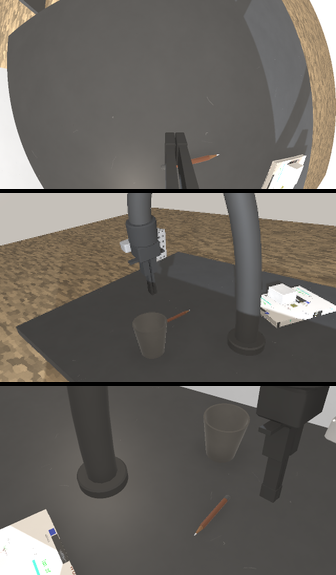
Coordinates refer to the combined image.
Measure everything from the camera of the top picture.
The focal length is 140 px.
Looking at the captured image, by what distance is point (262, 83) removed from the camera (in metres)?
0.23

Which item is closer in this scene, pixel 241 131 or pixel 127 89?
pixel 127 89

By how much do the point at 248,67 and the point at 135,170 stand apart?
0.27 m

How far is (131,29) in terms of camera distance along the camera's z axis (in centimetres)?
19.2

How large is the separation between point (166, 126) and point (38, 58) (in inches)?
10.13

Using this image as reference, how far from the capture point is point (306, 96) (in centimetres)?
27.0

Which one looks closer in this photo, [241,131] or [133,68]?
[133,68]

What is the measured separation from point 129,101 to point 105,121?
47 millimetres

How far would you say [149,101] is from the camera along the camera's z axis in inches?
7.75

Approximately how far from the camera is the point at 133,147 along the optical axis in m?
0.19

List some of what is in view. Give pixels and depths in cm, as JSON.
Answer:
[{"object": "book", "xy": [275, 180], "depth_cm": 22.9}, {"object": "pen", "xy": [197, 160], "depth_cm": 20.1}, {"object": "block", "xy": [291, 175], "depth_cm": 21.2}]

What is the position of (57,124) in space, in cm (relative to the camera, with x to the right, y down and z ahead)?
(-18.0, 5.2, 17.2)

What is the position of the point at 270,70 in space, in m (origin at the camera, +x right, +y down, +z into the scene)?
(0.220, -0.049, 0.237)

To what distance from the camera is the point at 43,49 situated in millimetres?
165

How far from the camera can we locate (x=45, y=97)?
0.17 m

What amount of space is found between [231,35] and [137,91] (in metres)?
0.19

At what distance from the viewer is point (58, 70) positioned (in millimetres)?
172
